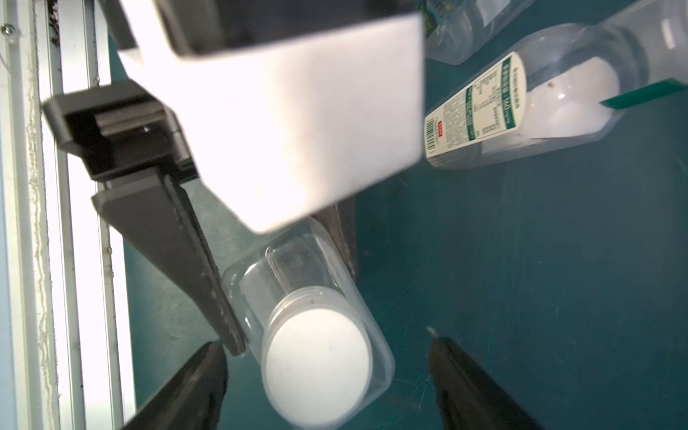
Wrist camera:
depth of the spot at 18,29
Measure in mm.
The spot at 18,29 sits 215 mm from the camera.
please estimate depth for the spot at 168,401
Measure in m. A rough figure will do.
The distance between the lens and the spot at 168,401 is 0.07 m.
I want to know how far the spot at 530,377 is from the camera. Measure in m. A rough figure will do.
The range from the camera to the spot at 530,377 is 0.31 m.
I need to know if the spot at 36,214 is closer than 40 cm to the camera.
yes
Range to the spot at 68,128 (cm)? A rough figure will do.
The spot at 68,128 is at a depth of 7 cm.
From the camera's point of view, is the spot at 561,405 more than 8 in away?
yes
